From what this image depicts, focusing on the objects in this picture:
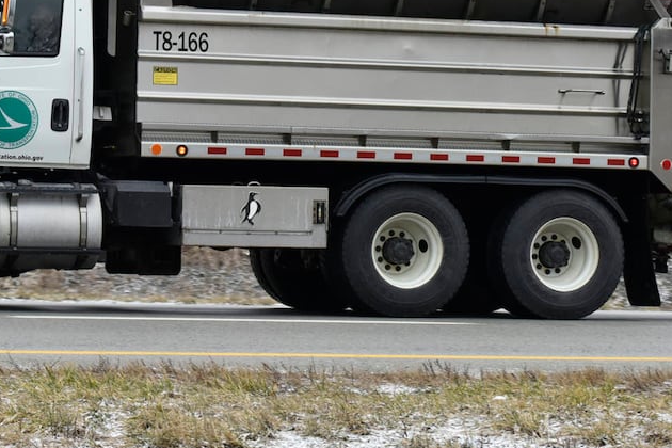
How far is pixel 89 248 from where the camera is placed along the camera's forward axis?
1409cm

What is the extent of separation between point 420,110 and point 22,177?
11.5 feet

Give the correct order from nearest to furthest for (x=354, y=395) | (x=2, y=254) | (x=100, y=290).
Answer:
(x=354, y=395) < (x=2, y=254) < (x=100, y=290)

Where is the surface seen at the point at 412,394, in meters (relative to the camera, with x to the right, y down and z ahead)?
(0.40, 0.90, 8.99)

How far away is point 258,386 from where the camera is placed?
894cm

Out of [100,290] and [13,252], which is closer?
[13,252]

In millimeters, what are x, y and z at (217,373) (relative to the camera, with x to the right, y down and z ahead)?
(-652, 818, 9256)

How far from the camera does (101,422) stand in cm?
771

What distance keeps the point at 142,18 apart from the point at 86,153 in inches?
49.0

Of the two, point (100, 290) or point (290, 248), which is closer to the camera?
point (290, 248)

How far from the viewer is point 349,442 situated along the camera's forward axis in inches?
298

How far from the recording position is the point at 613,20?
15400mm

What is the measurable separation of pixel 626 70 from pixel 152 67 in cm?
436

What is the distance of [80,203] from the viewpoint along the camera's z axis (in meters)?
14.1

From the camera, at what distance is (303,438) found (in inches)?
301

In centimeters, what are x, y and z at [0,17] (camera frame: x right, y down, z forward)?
(-281, -172, 1392)

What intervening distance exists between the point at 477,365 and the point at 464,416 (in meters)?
2.43

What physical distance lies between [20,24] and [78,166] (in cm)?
131

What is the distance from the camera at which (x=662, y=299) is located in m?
20.3

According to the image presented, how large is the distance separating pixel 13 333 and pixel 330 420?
4.48 meters

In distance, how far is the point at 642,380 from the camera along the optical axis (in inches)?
387

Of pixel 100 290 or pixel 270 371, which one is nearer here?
pixel 270 371

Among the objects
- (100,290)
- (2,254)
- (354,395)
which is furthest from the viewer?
(100,290)
